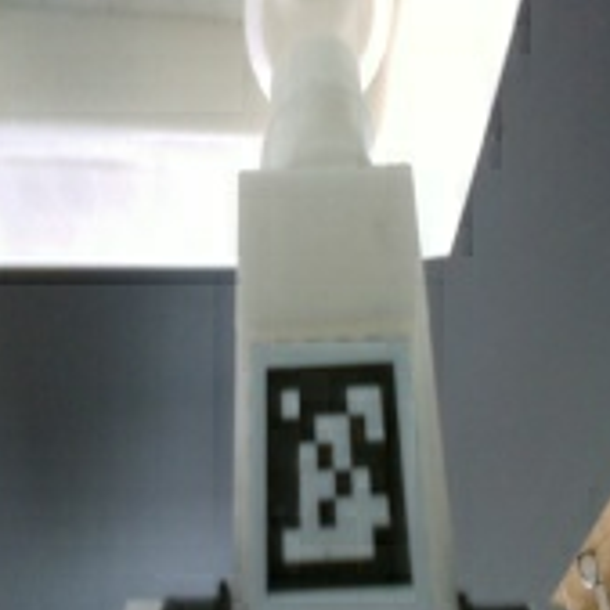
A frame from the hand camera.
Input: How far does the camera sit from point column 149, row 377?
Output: 8.7 inches.
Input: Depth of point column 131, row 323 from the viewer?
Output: 8.1 inches.
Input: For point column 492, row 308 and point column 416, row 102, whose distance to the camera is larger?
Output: Point column 492, row 308.
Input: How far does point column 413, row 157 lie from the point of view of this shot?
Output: 5.8 inches.
